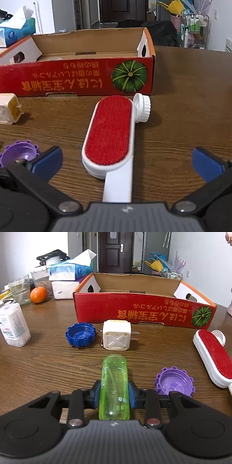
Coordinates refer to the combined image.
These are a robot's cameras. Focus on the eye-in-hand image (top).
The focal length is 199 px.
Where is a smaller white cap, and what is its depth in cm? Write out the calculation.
Location: (142, 107)
Edges: (141, 94), (141, 122)
Size in pixels = 122 - 94 = 28 px
Physical size: about 3.8 cm
Distance from the camera = focal length * physical size / size in pixels = 199 * 3.8 / 28 = 27.0 cm
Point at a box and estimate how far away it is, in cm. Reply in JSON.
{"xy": [74, 80], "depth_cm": 32.0}
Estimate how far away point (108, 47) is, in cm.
51.3
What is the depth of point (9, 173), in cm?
7.4
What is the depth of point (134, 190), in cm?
18.7
